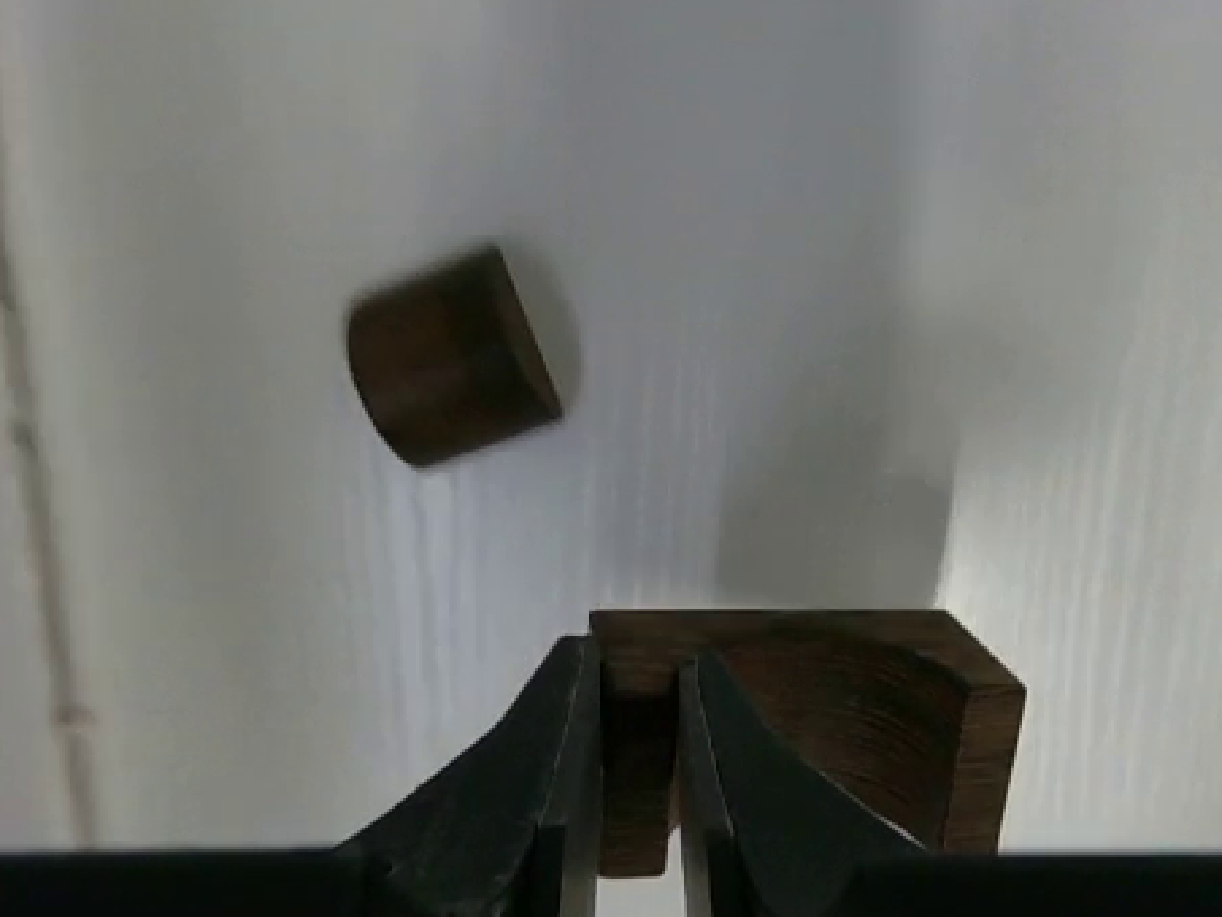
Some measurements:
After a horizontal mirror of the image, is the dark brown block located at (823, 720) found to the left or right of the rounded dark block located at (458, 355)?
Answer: Left.
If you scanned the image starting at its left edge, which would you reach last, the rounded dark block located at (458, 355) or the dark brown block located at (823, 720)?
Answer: The dark brown block.
